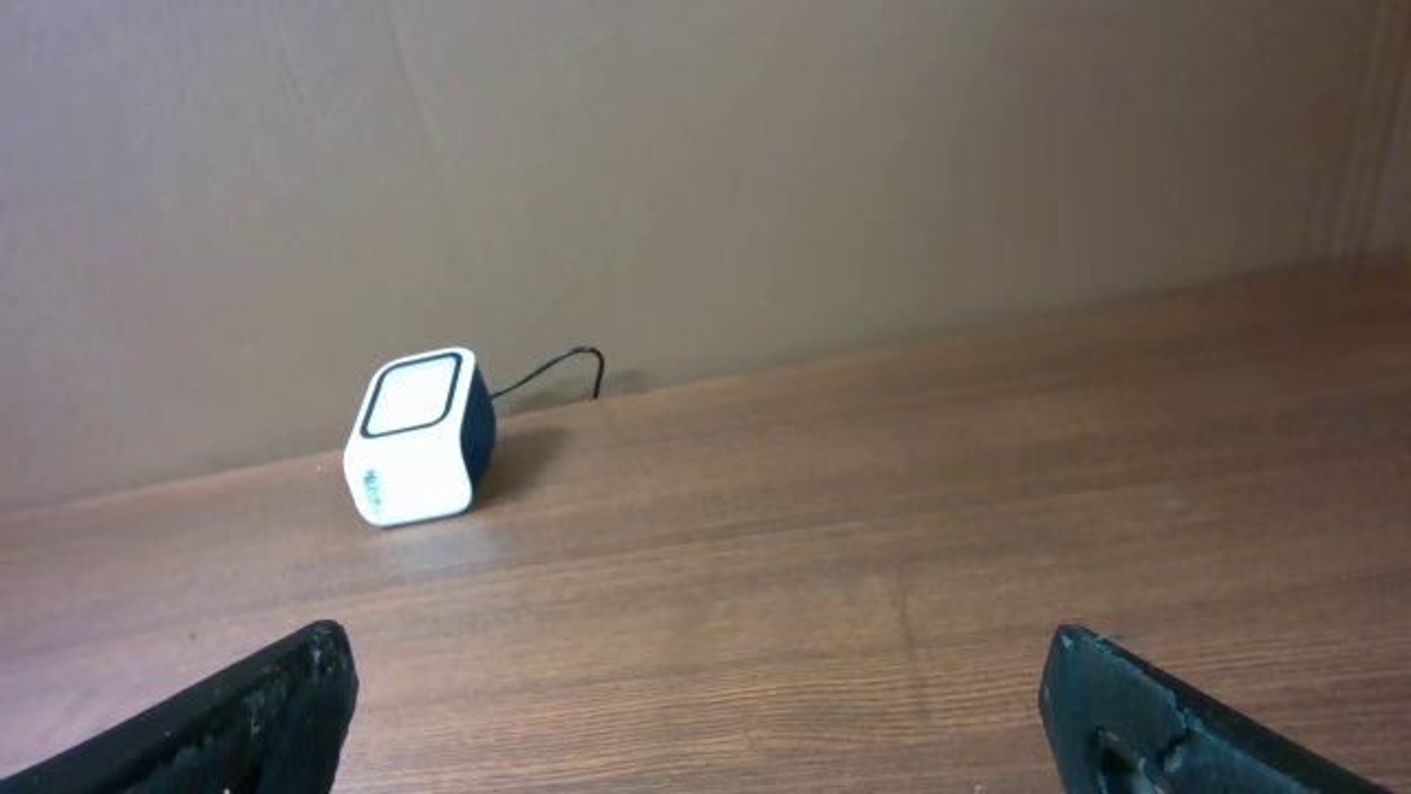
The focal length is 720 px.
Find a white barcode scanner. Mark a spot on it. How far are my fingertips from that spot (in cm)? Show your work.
Where the fingertips would meet: at (697, 657), depth ≈ 9.5 cm
White barcode scanner: at (424, 431), depth ≈ 50.6 cm
Forward = object depth − fingertip depth = 50.6 − 9.5 = 41.1 cm
Right of the fingertips ≈ -19.4 cm
Down from the fingertips ≈ -0.9 cm
Straight-line distance = √(forward² + right² + down²) = √(41.1² + (-19.4)² + (-0.9)²) = 45.5 cm
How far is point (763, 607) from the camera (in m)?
0.365
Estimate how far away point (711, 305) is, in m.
0.630
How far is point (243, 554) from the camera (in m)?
0.538
